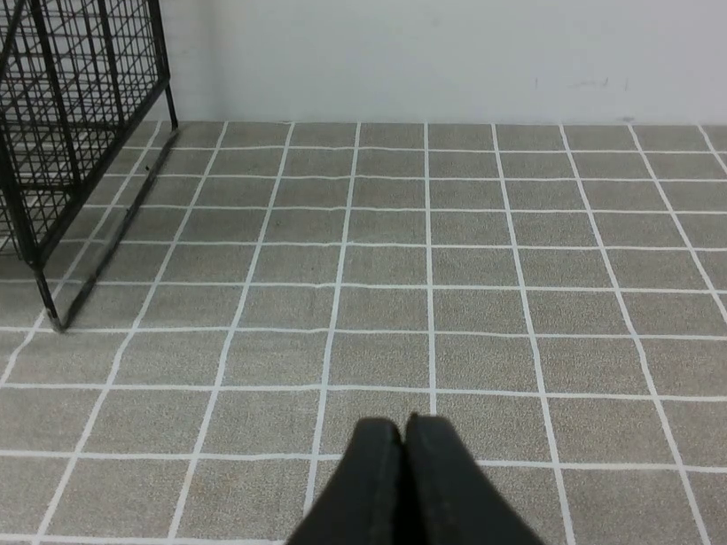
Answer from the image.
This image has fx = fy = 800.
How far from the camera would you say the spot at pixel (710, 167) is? Around 51.7cm
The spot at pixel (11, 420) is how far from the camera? Around 33.4cm
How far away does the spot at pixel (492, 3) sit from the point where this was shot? Around 52.7cm
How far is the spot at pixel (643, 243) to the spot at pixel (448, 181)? Around 12.4cm
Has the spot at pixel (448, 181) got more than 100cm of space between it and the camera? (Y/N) N
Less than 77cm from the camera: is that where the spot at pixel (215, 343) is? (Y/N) Y
